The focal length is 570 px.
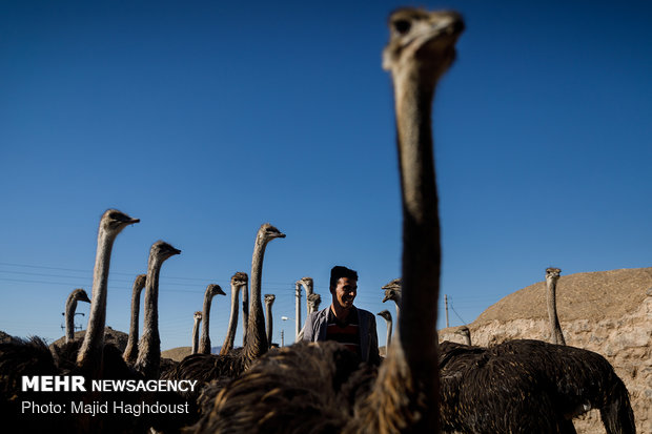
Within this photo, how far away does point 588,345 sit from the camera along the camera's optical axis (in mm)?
11766

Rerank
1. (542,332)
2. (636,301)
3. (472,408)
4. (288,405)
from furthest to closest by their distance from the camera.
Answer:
(542,332) > (636,301) > (472,408) > (288,405)

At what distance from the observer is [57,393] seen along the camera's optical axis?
4.56 m

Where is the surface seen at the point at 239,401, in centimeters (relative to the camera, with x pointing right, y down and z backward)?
(-43, 91, -279)

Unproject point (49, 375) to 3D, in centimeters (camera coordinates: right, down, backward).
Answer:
(-228, 131, -469)

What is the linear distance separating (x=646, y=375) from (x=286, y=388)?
30.5 feet

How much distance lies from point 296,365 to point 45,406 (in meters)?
2.54

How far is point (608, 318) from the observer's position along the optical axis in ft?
37.9

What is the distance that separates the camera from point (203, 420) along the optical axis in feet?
10.2

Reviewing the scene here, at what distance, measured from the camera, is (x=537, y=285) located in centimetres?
1866

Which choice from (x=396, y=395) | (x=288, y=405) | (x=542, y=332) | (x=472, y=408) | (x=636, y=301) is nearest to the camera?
(x=396, y=395)

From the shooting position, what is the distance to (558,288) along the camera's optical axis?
1609 cm

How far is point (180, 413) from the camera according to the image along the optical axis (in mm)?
5805

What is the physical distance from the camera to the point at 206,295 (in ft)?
42.9

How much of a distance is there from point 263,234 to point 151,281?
173 centimetres

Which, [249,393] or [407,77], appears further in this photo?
[249,393]

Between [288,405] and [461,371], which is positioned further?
[461,371]

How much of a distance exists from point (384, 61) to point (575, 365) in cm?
480

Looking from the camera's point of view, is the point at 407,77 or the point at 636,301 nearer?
the point at 407,77

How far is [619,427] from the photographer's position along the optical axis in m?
6.14

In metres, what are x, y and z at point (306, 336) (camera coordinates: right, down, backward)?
(-0.16, 0.99, -4.68)

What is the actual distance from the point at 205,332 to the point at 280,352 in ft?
26.9

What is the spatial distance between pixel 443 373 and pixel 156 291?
4054mm
